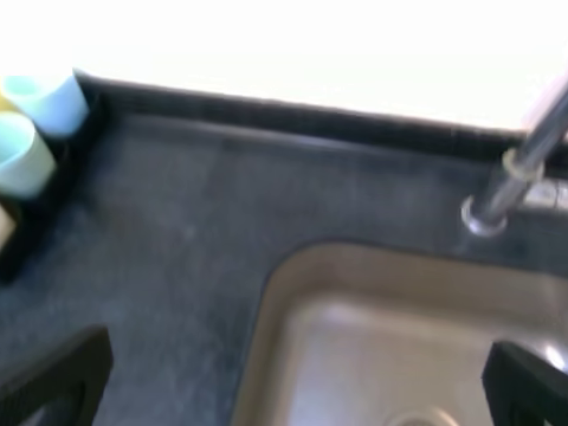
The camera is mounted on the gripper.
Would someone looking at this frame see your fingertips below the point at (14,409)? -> No.
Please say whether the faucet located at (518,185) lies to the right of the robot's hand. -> Yes
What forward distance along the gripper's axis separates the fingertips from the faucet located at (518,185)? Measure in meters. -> Still 0.26 m.
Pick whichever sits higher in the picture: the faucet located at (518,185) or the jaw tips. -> The faucet located at (518,185) is higher in the picture.
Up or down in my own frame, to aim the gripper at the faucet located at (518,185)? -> Shift down.
